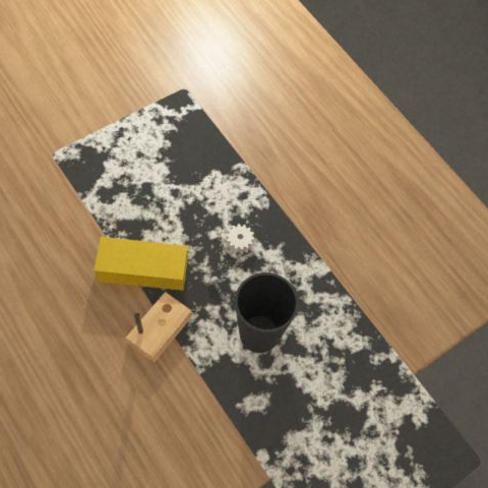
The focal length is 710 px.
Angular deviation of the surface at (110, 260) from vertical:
90°
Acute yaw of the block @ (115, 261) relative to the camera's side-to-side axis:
5°
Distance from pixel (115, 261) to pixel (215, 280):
0.125m
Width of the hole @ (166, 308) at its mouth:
0.012m
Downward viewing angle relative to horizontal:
64°
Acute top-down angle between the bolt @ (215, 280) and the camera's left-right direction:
60°
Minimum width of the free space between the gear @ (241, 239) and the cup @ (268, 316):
0.084m
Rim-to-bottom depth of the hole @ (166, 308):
0.009m
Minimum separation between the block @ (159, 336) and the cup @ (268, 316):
0.060m
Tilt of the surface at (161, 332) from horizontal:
0°
